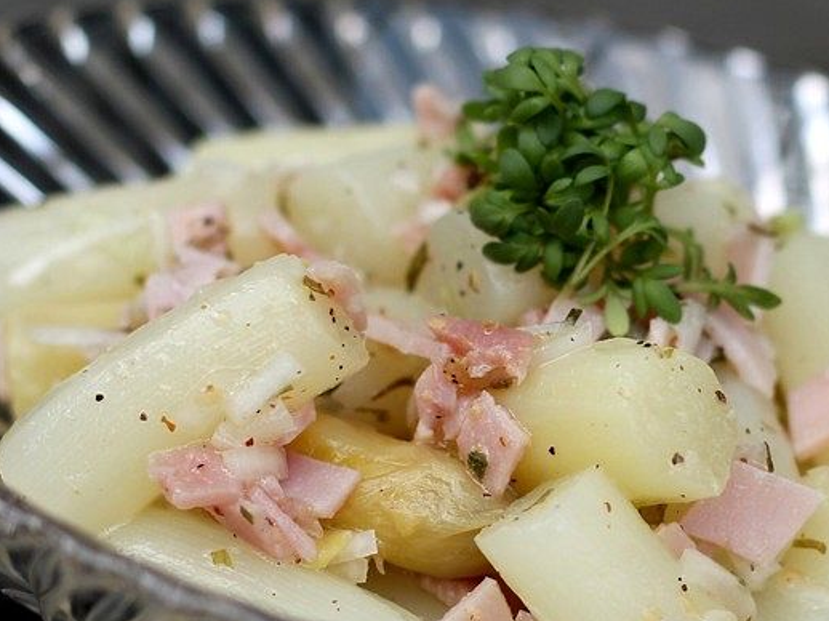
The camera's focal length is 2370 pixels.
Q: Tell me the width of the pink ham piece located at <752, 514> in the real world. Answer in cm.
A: 1.1 centimeters
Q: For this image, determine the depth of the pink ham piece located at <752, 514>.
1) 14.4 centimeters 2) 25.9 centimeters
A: 2)
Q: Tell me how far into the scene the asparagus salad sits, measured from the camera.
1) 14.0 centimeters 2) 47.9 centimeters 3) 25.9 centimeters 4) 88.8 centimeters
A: 3)
